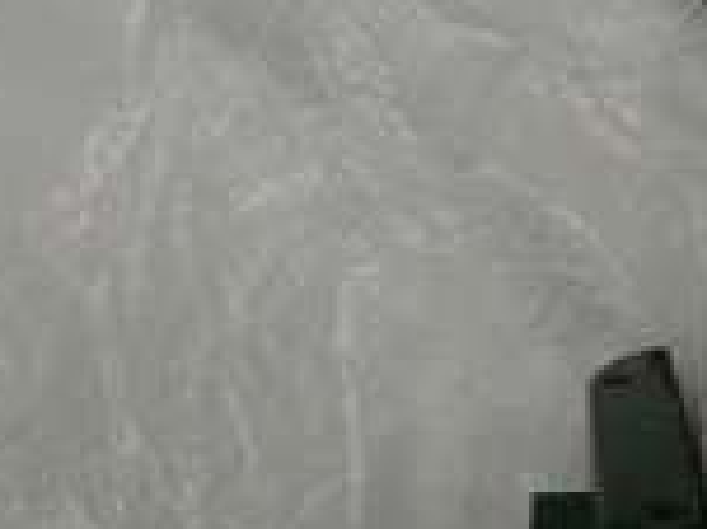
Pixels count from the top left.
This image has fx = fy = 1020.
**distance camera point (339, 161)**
0.126 meters

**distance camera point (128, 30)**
0.166 meters

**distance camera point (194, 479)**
0.112 meters

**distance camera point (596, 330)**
0.099 meters

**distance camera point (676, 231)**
0.102 meters

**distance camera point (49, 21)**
0.171 meters

